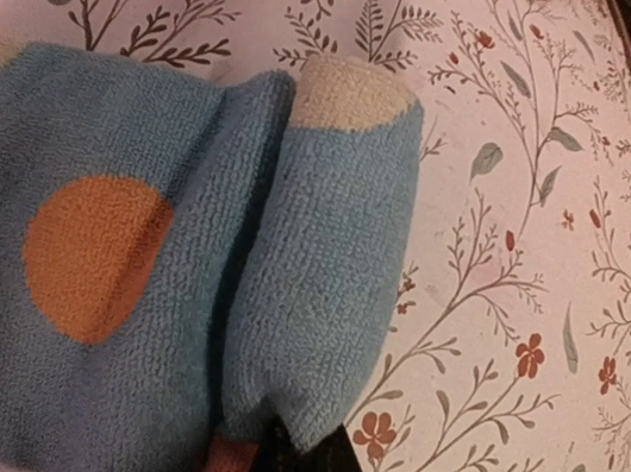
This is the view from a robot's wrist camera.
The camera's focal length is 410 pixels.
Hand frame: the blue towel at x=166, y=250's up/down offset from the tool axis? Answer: up 45 mm
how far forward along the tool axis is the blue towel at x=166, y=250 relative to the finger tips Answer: 14 mm
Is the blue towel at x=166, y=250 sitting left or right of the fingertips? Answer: left
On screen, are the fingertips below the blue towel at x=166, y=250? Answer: yes
